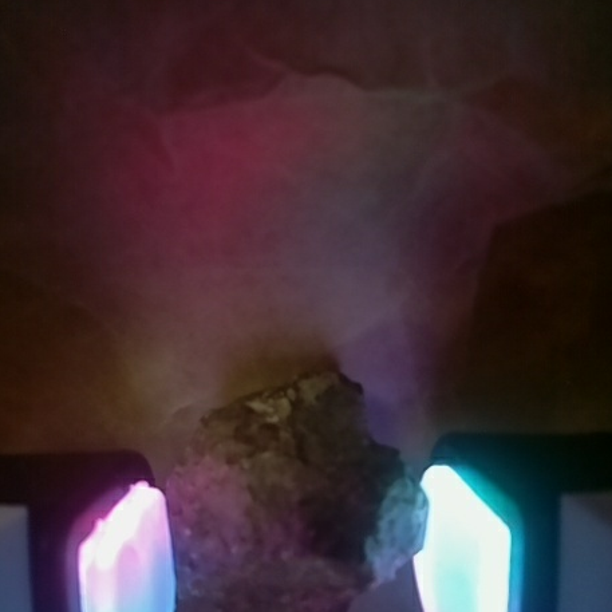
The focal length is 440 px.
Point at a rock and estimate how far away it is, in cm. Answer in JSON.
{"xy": [296, 512], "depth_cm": 4.8}
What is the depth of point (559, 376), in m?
0.068
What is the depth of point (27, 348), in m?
0.066
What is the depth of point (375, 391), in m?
0.072
